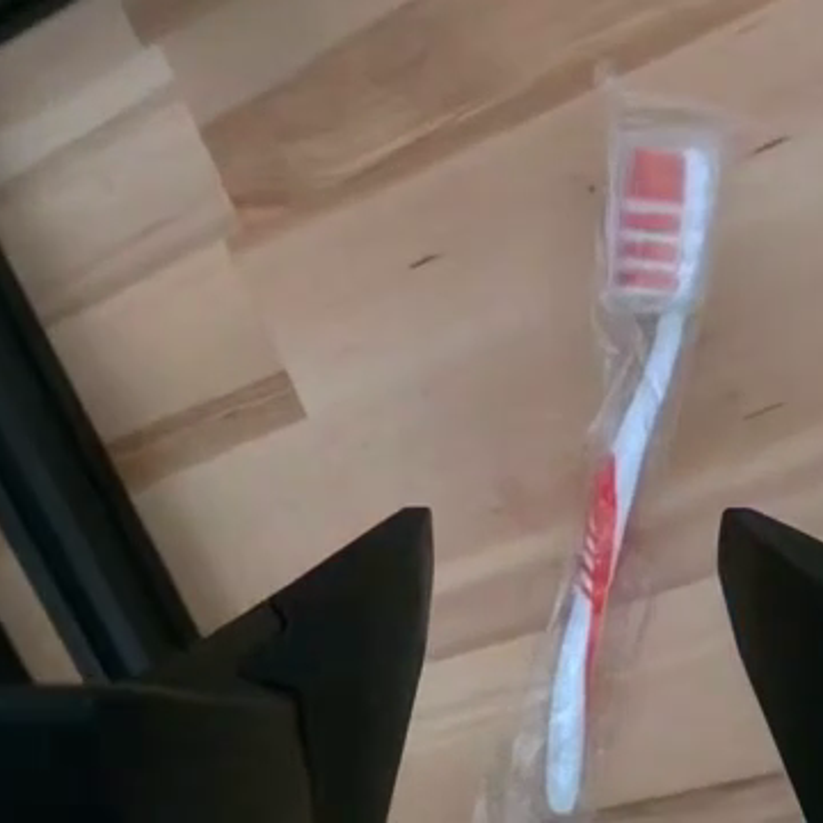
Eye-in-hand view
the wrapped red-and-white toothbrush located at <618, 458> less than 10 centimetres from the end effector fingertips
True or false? true
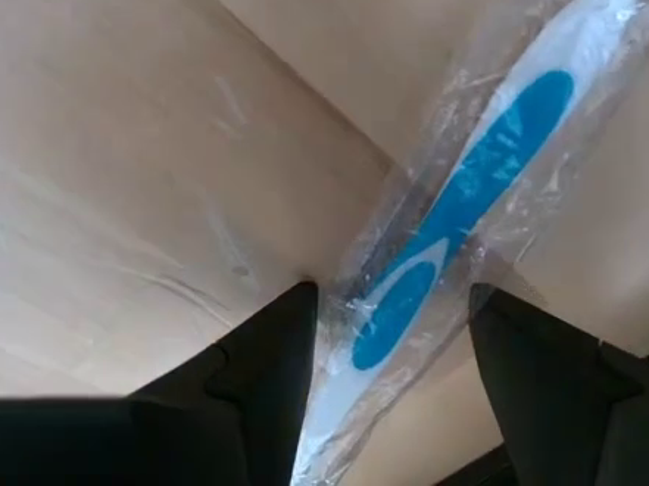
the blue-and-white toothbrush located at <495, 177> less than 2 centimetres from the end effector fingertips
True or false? false
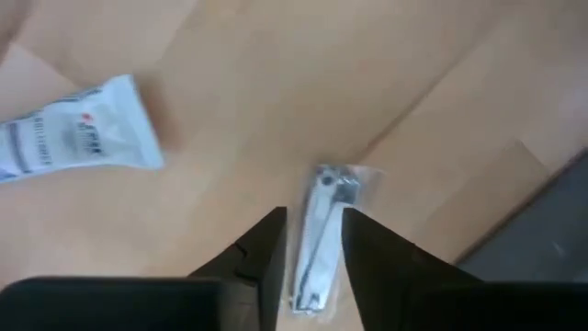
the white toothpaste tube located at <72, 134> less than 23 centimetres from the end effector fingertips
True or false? true
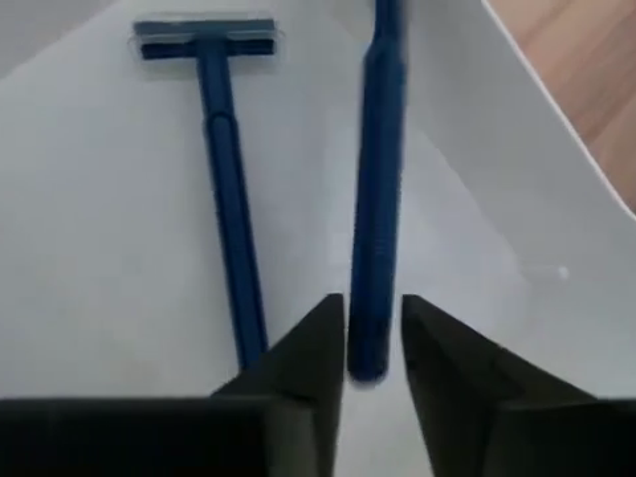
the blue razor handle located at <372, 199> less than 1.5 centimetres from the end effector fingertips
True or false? false
